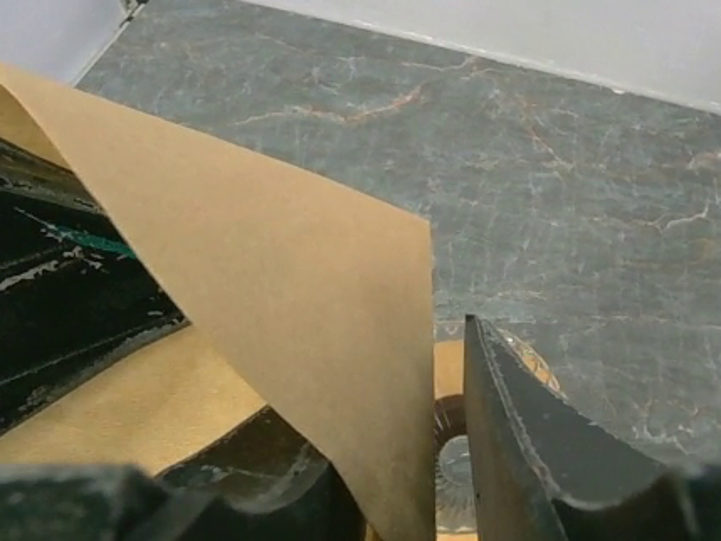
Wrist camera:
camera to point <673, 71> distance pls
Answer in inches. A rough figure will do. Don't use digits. Twenty-four inches
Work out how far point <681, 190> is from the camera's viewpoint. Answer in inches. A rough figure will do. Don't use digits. Twenty-three inches
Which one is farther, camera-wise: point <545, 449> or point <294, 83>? Point <294, 83>
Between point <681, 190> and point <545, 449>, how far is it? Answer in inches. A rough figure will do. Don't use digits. Twenty-two inches
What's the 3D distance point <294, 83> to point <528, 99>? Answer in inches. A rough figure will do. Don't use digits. Nine inches
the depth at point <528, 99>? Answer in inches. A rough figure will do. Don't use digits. Twenty-six inches
